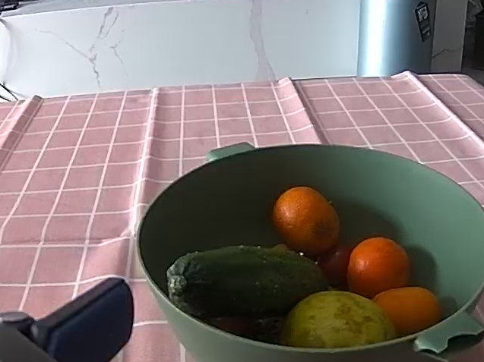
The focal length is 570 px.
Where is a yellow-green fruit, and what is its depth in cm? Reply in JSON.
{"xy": [336, 319], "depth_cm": 26.4}
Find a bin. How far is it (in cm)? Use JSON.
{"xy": [396, 22], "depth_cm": 171.6}
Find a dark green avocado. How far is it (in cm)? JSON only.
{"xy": [244, 280], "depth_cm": 25.2}
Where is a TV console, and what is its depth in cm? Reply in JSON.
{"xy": [175, 33], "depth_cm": 181.7}
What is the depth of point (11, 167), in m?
0.523
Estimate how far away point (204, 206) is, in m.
0.363
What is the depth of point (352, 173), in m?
0.395
